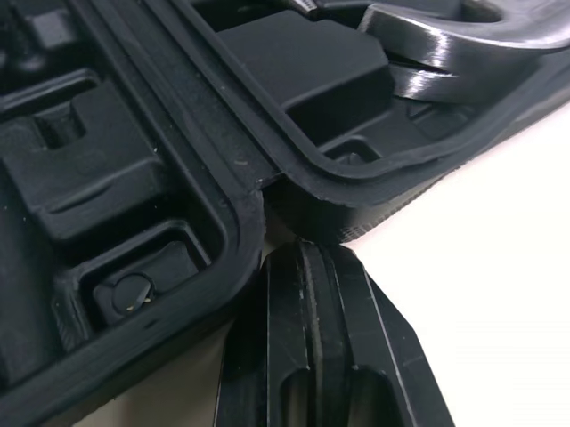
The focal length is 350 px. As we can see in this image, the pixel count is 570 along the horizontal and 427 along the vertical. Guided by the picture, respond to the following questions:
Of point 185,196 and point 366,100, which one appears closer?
point 185,196

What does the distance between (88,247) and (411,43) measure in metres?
0.100

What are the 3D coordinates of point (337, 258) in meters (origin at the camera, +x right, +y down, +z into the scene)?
(0.012, 0.009, 0.076)

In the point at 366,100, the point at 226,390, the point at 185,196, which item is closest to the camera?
the point at 226,390

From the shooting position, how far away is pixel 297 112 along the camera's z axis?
8.7cm

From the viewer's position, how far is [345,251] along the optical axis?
79 mm

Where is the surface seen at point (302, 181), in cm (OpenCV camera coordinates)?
(0.4, -0.7, 6.8)

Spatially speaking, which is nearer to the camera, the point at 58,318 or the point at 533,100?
the point at 58,318

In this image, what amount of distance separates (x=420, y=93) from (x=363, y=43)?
2.3 centimetres

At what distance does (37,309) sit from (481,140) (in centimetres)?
10.1

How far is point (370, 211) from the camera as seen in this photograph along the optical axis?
7.0 cm

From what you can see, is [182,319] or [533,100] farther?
[533,100]

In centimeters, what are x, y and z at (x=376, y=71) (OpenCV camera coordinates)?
(2.5, -3.9, 9.3)

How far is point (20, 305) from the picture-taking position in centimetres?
6.7

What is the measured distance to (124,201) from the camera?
0.250 ft

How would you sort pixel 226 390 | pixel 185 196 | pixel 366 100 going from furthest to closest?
pixel 366 100 → pixel 185 196 → pixel 226 390

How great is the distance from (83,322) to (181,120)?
0.153 ft

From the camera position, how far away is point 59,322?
0.069 meters

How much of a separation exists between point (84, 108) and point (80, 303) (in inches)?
1.85

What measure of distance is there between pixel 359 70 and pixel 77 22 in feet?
0.258

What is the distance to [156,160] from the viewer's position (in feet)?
0.257

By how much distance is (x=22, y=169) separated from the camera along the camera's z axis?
7.9cm

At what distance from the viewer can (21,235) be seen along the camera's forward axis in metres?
0.074
